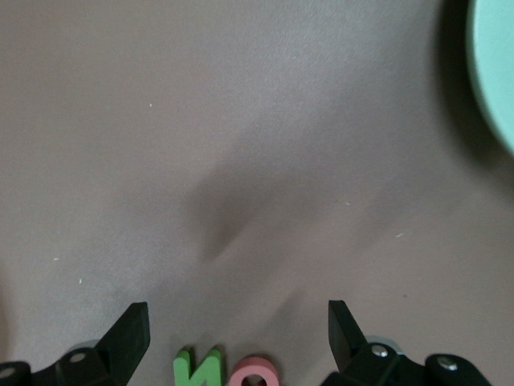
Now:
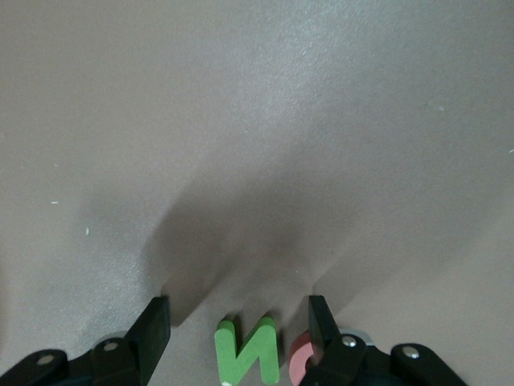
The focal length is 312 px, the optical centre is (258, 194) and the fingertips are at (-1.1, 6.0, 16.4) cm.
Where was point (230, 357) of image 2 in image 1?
[185, 379]
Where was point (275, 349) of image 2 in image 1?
[219, 374]
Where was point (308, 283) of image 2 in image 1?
[246, 325]
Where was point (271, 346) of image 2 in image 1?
[216, 372]
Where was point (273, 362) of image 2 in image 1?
[217, 383]
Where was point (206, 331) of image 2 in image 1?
[168, 358]
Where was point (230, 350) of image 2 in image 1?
[185, 373]
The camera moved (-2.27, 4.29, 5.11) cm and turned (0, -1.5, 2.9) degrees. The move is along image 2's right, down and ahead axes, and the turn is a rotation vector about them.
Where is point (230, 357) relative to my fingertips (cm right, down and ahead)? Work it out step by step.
In image 1: (185, 379)
Lens distortion: small
Without the rotation = (185, 379) rotated by (0, 1.5, -2.9) degrees = (203, 381)
Disparity in x = 203 - 230 = -27 px
Pixels from centre = 203 - 258 = -55 px
Depth = (focal length * move right - pixels from centre * move ahead) / disparity = (312 * (-2.27) - (-55) * 5.11) / (-27) = (-708.24 - (-281.05)) / (-27) = -427.19 / (-27) = 15.8 cm
Right of the camera = (x - centre x) * depth / focal length = (230 - 258) * 15.8 / 312 = -1.4 cm
Down from the camera = (y - centre y) * depth / focal length = (357 - 194) * 15.8 / 312 = 8.3 cm
From the fingertips = (right, down, depth) - fingertips = (-1.4, 8.3, 15.8) - (-1.1, 6.0, 16.4) = (-0.3, 2.3, -0.6) cm
Would closing now pinch that exact spot? no
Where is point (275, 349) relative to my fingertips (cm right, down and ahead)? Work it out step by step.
In image 1: (219, 374)
Lens distortion: small
Without the rotation = (219, 374) rotated by (0, 1.5, -2.9) degrees = (236, 375)
Disparity in x = 236 - 275 = -39 px
Pixels from centre = 236 - 258 = -22 px
Depth = (focal length * move right - pixels from centre * move ahead) / disparity = (312 * (-2.27) - (-22) * 5.11) / (-39) = (-708.24 - (-112.42)) / (-39) = -595.82 / (-39) = 15.3 cm
Right of the camera = (x - centre x) * depth / focal length = (275 - 258) * 15.3 / 312 = 0.8 cm
Down from the camera = (y - centre y) * depth / focal length = (349 - 194) * 15.3 / 312 = 7.6 cm
From the fingertips = (right, down, depth) - fingertips = (0.8, 7.6, 15.3) - (-1.1, 6.0, 16.4) = (1.9, 1.6, -1.1) cm
Would closing now pinch that exact spot? maybe
